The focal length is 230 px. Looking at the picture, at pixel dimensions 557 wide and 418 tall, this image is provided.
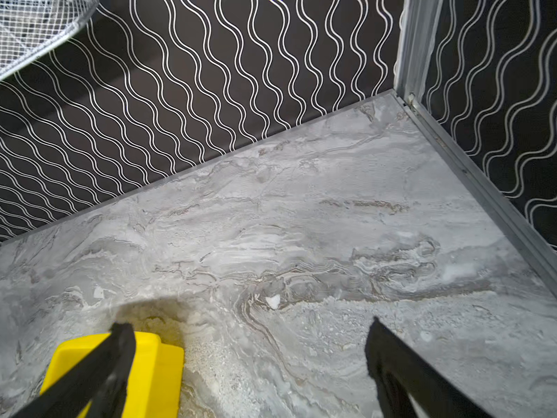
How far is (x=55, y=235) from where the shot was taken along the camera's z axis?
1.841ft

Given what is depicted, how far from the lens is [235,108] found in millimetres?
483

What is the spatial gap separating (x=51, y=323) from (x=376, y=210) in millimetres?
640

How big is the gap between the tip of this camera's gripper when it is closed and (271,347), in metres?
0.25

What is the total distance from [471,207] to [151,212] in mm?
568

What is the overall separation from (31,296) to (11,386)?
6.79 inches

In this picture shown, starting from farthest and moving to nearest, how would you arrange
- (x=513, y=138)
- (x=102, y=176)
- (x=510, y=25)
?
(x=102, y=176) → (x=513, y=138) → (x=510, y=25)

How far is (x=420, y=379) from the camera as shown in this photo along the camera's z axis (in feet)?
0.24

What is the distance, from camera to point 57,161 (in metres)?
0.49

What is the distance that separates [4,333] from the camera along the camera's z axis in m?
0.44

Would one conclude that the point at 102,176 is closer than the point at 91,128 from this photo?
No

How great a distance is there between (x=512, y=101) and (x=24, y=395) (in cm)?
84.8

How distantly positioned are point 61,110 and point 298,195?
49.3 centimetres

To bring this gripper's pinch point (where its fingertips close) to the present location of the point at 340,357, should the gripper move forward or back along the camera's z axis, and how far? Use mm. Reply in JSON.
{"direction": "forward", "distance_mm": 194}

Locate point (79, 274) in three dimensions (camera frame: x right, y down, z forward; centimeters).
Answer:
(-43.6, 13.4, 47.0)

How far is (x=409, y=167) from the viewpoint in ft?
1.29

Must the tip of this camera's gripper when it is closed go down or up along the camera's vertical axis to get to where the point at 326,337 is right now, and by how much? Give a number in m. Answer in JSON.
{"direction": "down", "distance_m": 0.100}

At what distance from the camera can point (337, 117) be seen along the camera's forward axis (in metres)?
0.49

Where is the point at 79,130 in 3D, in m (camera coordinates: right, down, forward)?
(-0.426, -0.156, 0.454)

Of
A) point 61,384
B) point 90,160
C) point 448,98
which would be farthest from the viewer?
point 90,160

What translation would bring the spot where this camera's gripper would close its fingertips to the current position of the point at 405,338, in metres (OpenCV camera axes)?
(0.152, 0.087, 0.189)

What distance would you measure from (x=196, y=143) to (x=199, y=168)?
5.3 centimetres

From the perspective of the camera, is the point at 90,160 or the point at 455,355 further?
the point at 90,160

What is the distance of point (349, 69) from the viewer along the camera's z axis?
46.8cm

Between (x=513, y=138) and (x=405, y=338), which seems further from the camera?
(x=513, y=138)

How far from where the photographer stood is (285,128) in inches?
21.17

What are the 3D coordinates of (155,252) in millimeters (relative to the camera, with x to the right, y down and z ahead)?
(-247, 81, 444)
